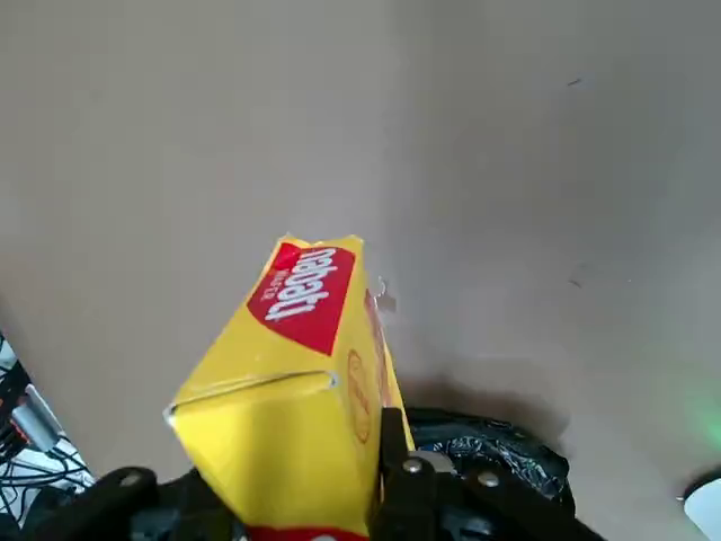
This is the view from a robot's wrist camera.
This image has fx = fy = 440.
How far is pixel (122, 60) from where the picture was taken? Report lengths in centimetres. 36.8 centimeters
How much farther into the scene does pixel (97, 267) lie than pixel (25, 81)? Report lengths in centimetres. 10.5 centimeters
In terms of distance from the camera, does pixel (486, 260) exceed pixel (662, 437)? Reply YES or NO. NO
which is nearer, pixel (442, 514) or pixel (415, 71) Pixel (442, 514)
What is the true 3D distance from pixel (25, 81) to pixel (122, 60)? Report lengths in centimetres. 9.4 centimeters
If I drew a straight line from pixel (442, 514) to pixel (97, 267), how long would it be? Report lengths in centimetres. 50.4 centimeters
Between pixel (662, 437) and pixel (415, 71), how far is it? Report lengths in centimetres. 59.5 centimeters
